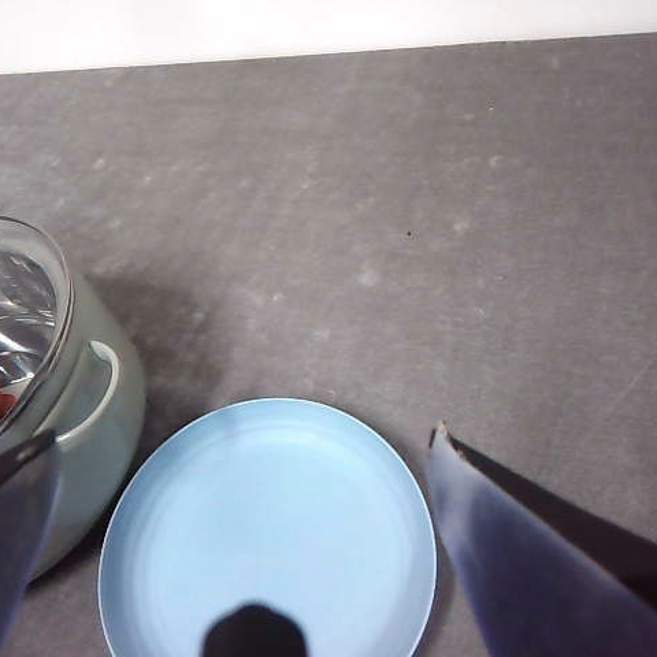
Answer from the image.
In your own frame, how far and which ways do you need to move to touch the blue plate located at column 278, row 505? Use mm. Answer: right 22; down 177; forward 211
